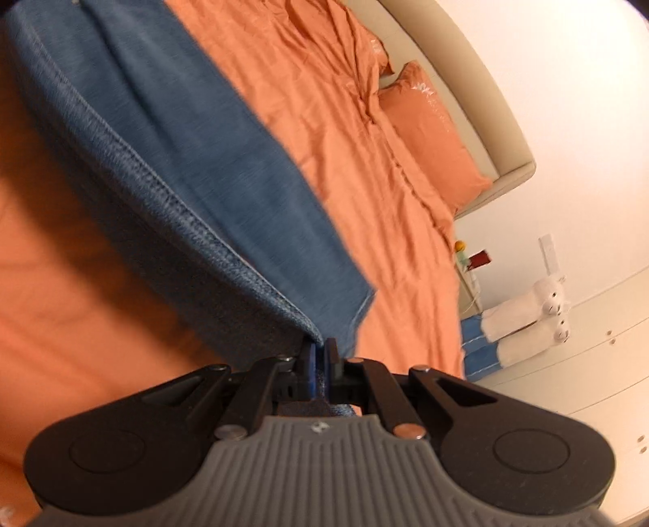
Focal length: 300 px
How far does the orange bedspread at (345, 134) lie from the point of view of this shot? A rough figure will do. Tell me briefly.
Depth: 67 cm.
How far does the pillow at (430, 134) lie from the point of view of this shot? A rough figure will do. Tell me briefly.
Depth: 110 cm.
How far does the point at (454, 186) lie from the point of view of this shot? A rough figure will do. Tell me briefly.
Depth: 119 cm.
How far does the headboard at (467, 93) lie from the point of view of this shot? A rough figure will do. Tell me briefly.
Depth: 115 cm.
